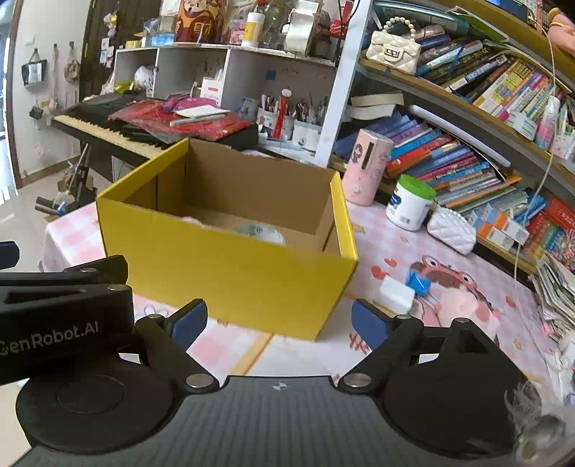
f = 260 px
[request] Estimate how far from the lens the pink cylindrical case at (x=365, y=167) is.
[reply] 21.3 inches
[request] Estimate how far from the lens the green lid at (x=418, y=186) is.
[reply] 20.1 inches
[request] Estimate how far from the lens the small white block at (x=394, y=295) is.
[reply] 12.8 inches
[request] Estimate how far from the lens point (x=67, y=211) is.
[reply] 43.3 inches
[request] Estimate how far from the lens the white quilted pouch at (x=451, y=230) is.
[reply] 20.0 inches
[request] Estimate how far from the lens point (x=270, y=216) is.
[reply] 17.1 inches
